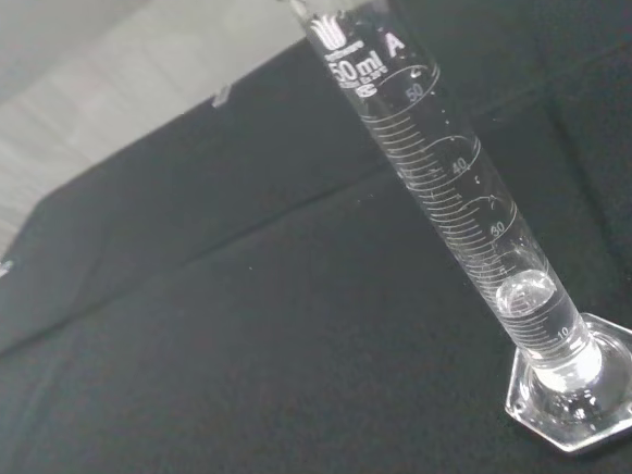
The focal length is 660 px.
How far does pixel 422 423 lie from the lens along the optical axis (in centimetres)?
30.7

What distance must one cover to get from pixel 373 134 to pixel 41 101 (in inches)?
38.41

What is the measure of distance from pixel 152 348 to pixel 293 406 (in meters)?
0.169

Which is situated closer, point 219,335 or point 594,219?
point 594,219

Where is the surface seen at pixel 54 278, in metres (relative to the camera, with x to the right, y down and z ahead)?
(-0.274, 0.044, 0.709)

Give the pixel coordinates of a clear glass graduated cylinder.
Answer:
(469, 231)

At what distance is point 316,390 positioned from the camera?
1.190ft

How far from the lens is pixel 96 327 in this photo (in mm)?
571

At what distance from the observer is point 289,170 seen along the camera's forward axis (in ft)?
1.863

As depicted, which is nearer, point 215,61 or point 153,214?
point 153,214

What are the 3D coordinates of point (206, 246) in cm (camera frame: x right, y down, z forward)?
(-9.2, 0.8, 55.8)

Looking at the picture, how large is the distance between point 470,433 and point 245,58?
2.501ft

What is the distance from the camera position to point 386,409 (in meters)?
0.325

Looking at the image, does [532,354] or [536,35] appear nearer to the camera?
[532,354]

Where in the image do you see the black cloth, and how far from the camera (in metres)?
(224, 357), 0.433 metres

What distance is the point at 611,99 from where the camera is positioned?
39.0 cm

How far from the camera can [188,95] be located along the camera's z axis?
1008mm

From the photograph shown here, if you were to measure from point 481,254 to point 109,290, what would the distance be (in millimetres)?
457

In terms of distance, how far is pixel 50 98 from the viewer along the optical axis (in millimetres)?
1046
